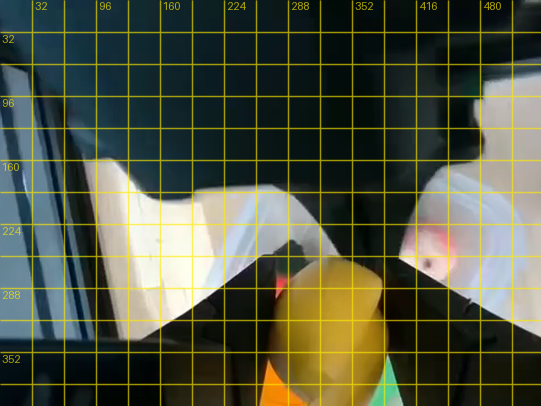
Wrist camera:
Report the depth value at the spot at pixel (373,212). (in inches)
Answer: 4.4 in from the camera.
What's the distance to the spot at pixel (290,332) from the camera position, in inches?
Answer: Somewhere near 3.4 in.
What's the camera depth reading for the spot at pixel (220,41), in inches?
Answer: It's 1.7 in away.
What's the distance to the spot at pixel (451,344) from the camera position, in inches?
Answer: Roughly 2.4 in from the viewpoint.
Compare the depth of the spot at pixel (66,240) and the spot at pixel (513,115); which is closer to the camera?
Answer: the spot at pixel (513,115)
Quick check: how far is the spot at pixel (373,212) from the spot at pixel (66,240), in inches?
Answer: My estimate is 10.3 in.
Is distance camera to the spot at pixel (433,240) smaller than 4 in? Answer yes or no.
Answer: no
